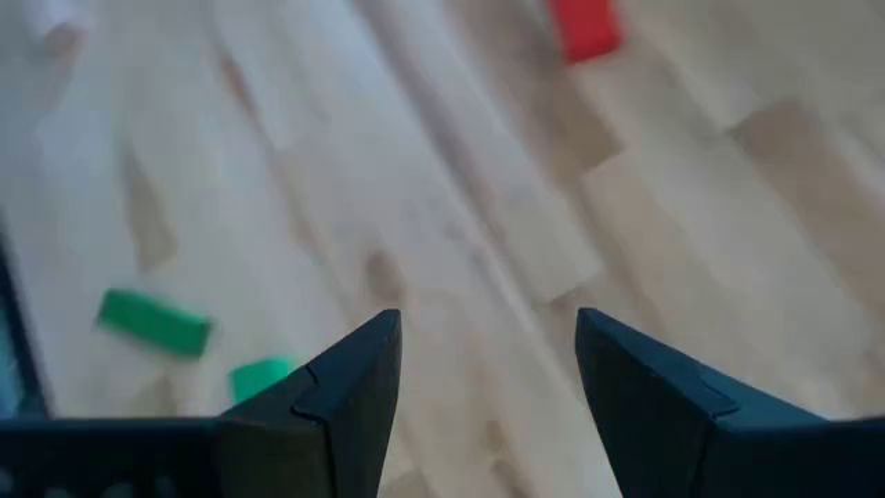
> To get to the small green block at (136, 316), what vertical direction in the photo does the red block at (591, 35) need to move in?
down
> Answer right or left: where is the red block at (591, 35) relative to the small green block at (136, 316) in the photo?
right
> If the camera-carrying gripper advances 30 centimeters, do the fingertips stop short of the point even with the red block at (591, 35)? True or false?
False.
